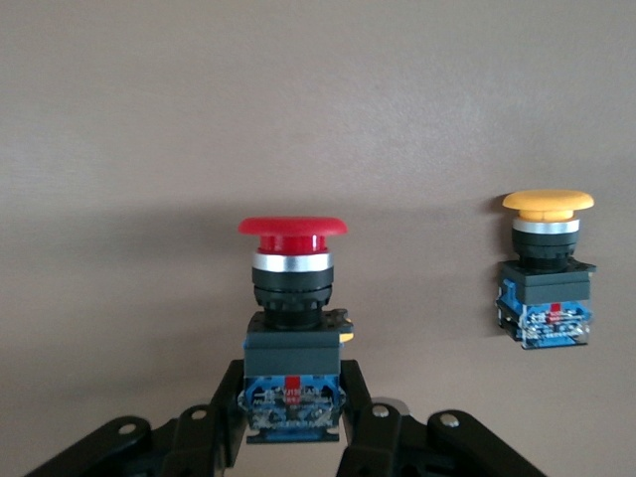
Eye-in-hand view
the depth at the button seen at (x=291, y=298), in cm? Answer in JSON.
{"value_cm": 13.2}
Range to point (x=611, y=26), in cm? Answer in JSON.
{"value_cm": 19.1}
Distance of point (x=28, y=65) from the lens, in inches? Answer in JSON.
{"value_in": 7.7}
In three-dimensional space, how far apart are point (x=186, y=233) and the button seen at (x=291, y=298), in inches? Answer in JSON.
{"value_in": 4.1}
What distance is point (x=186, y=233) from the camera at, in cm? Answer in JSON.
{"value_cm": 21.0}
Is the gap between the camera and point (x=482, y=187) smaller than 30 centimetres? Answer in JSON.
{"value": true}
